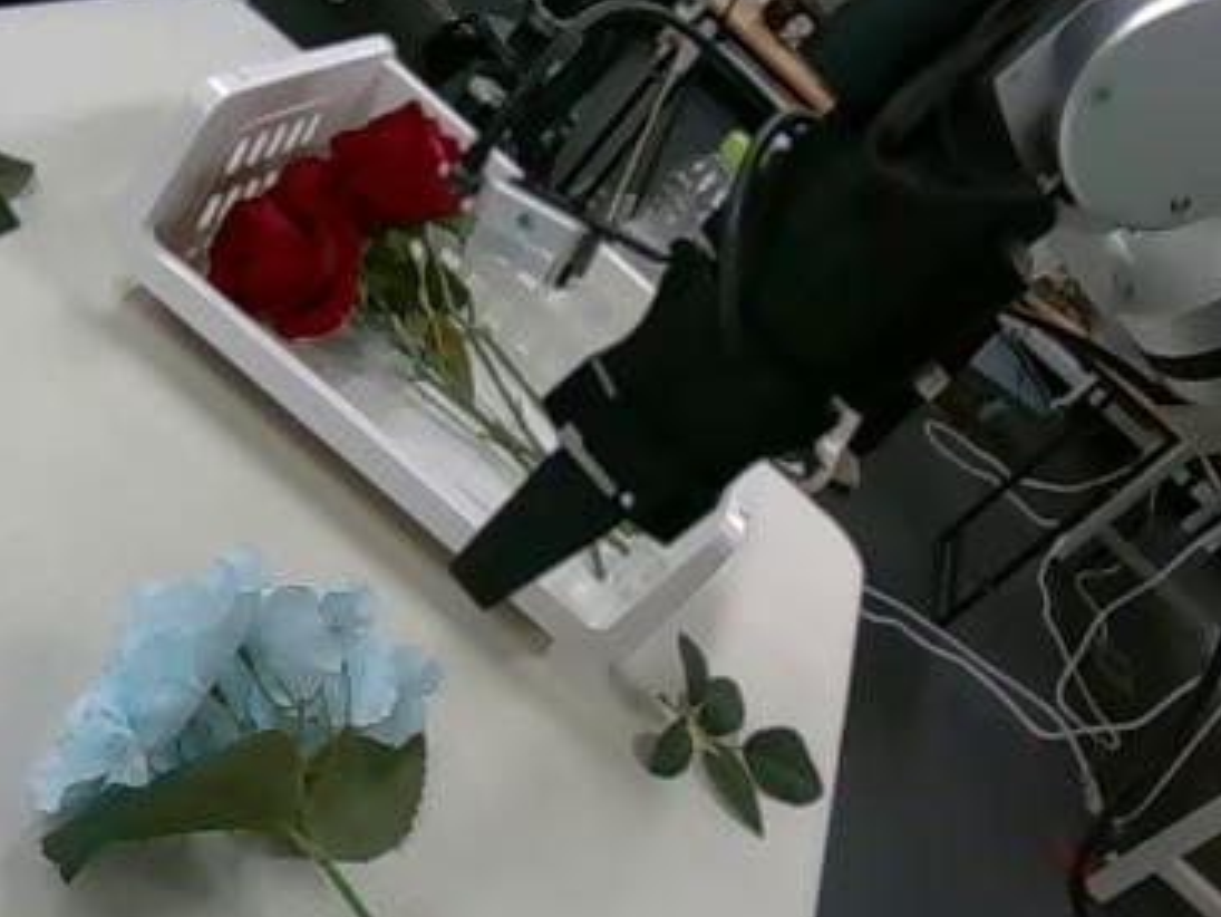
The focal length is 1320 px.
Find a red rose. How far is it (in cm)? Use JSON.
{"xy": [406, 162], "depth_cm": 75.9}
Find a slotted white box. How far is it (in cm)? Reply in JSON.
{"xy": [225, 138], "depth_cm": 71.0}
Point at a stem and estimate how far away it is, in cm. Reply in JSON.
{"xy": [306, 845], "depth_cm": 51.2}
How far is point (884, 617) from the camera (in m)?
2.915
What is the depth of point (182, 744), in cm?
46.3
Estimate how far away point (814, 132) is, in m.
0.392
